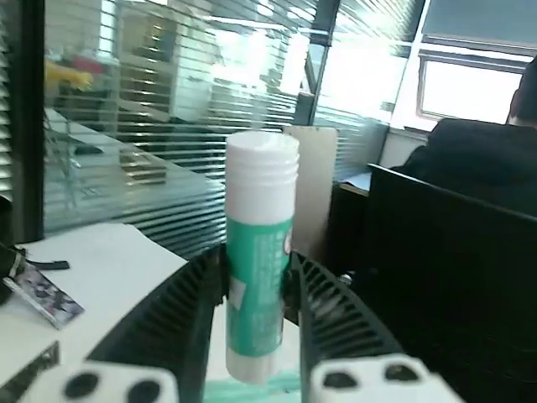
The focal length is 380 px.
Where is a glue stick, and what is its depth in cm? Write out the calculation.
Pixel: (258, 252)
Opposite edges: (227, 256), (288, 258)
Span in pixels = √((288 − 227)² + (258 − 256)²) = 61 px
Physical span ≈ 2.0 cm
Depth = focal length × physical span / span in pixels = 380 × 2.0 / 61 = 12.5 cm
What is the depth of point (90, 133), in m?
0.770
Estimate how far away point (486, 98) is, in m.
2.051
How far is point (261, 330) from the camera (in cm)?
13.3
